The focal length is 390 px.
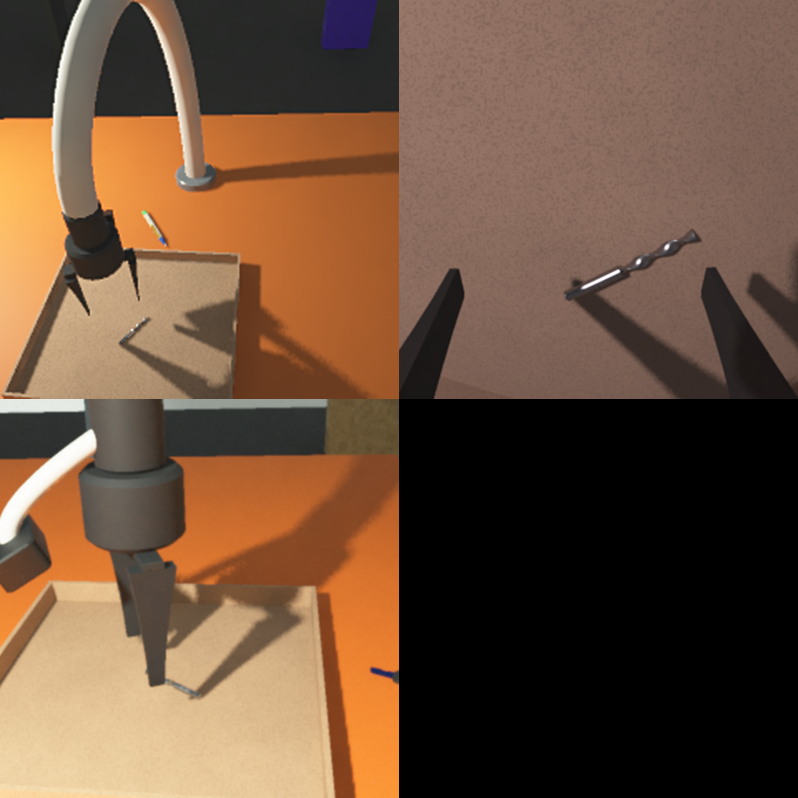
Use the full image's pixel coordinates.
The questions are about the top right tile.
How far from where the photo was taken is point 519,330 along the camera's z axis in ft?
0.61

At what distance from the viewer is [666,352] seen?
0.650 feet

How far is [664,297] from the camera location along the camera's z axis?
17.9 cm

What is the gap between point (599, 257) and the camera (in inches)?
6.53

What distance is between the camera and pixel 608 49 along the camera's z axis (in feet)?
0.41

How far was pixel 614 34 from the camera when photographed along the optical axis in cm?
12.4

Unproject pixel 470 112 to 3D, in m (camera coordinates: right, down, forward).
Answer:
(-0.046, -0.032, 0.134)

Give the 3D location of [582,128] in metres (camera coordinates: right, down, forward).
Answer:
(-0.006, -0.025, 0.139)

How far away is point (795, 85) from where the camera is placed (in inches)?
5.30

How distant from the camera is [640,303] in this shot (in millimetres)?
180

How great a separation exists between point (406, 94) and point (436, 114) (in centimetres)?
1.4

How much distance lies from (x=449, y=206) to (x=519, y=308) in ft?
0.20

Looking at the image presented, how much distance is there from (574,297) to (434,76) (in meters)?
0.11

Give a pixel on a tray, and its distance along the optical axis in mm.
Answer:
(602, 171), 147 mm
